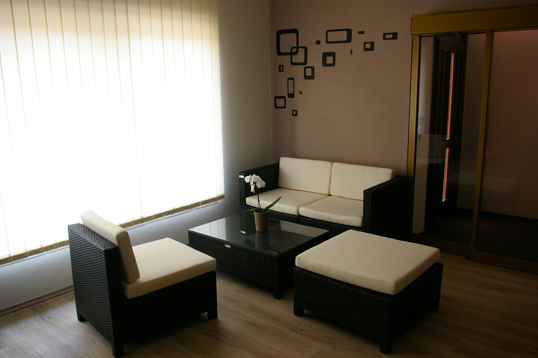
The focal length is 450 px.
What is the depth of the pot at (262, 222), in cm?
391.4
